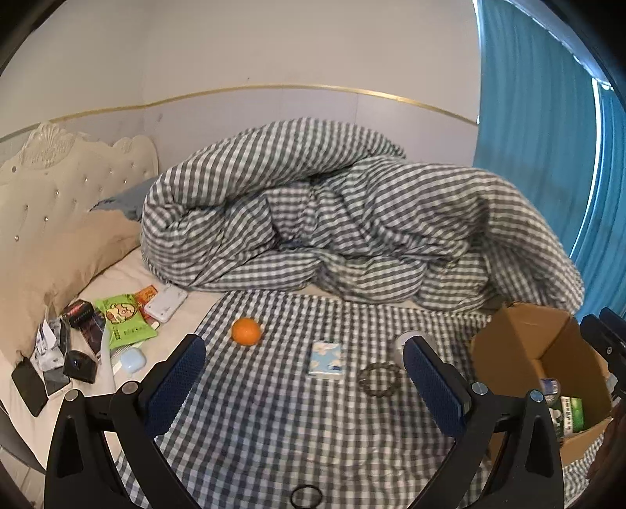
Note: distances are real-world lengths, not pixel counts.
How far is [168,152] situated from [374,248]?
147.0cm

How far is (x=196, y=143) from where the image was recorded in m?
1.23

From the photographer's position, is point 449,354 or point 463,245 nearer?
point 449,354

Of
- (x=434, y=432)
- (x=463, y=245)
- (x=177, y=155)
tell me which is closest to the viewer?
(x=434, y=432)

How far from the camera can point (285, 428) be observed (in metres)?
0.29

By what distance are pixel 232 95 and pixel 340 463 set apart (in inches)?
61.14

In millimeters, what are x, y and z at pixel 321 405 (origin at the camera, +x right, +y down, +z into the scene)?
(27, 209, 327)

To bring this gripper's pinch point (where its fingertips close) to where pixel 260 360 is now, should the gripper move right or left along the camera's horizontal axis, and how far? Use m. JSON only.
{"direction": "left", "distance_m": 0.077}

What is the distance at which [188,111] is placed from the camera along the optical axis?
3.680 feet

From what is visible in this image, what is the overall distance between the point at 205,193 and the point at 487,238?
2.021ft

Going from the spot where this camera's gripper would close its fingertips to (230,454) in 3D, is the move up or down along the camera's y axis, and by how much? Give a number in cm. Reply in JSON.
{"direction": "down", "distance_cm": 22.2}

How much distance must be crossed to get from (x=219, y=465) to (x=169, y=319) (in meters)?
0.33

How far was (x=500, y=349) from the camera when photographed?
28.2 cm

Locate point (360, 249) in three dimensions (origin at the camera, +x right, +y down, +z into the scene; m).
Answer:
(0.123, -0.041, 0.516)

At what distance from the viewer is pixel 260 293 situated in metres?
0.53

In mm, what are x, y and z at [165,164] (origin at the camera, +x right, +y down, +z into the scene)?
(-927, -693, 1316)

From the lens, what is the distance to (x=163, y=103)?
1088 millimetres

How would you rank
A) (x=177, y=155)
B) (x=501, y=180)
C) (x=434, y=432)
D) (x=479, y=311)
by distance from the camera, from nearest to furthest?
(x=434, y=432) < (x=501, y=180) < (x=479, y=311) < (x=177, y=155)

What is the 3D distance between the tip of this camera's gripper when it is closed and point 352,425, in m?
0.27

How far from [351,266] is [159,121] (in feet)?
5.06

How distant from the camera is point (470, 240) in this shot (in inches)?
18.37

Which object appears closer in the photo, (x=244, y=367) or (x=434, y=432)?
(x=434, y=432)

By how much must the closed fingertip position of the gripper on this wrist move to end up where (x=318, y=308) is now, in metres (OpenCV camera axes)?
(0.031, 0.053, 0.389)

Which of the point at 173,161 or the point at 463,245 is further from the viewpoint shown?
the point at 173,161

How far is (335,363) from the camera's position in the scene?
1.242 ft

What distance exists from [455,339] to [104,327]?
76.8 centimetres

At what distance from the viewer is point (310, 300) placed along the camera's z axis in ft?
1.72
